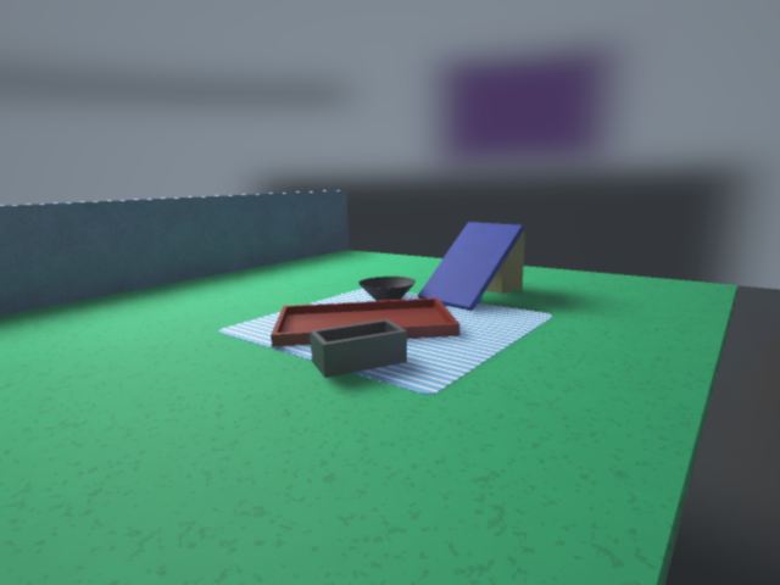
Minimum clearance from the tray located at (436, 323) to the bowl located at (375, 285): 2.7 centimetres
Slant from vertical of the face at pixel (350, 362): 0 deg
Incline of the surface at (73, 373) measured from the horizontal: 0 deg
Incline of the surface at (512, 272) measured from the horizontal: 90 deg
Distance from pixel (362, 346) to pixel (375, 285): 41.6 centimetres
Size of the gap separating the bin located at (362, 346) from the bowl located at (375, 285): 23.3 centimetres
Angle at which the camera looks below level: 13 deg
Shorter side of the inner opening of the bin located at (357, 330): 5.0 centimetres
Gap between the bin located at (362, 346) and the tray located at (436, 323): 3.5 centimetres
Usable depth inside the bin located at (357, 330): 3.8 centimetres
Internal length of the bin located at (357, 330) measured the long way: 10.3 centimetres
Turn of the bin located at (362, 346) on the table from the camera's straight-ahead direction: 66 deg
